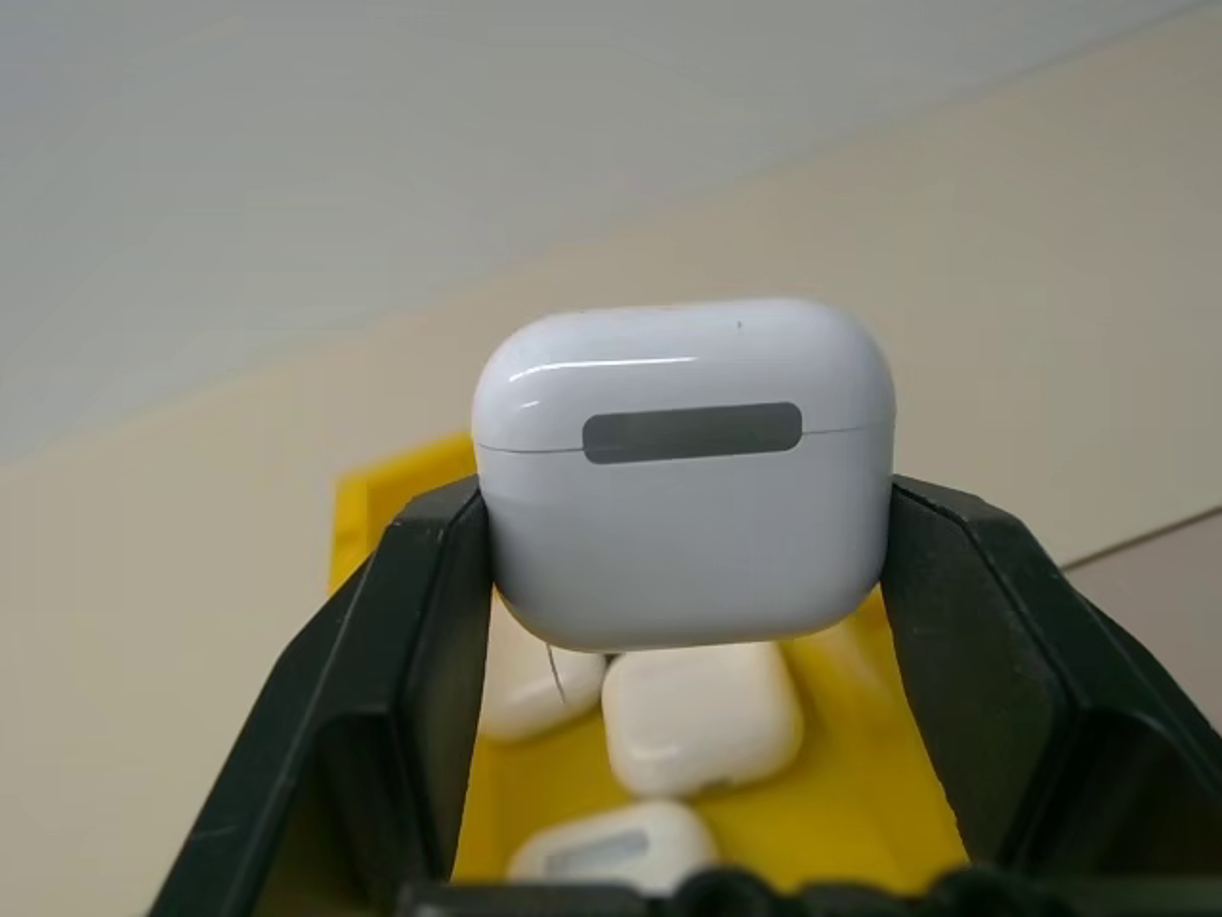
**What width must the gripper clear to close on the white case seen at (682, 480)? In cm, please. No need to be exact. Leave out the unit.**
5

